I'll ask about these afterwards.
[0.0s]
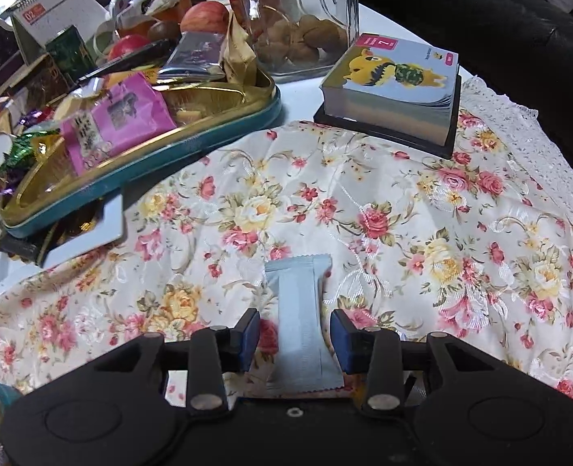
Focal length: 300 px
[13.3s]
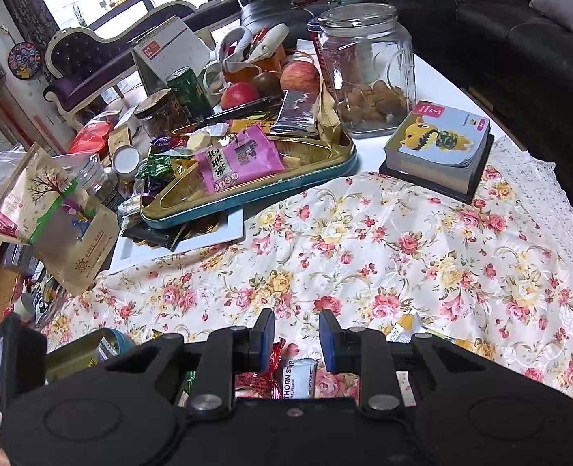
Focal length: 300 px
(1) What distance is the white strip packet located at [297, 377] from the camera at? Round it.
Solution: 0.25 m.
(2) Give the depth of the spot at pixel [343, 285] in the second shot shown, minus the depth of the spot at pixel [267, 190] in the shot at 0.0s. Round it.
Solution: 0.08 m.
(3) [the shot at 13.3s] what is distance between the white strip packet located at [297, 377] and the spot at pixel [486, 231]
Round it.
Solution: 0.25 m.
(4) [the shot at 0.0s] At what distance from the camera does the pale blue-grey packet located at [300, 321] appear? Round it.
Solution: 0.16 m.
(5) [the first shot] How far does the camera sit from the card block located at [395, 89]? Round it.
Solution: 0.22 m.
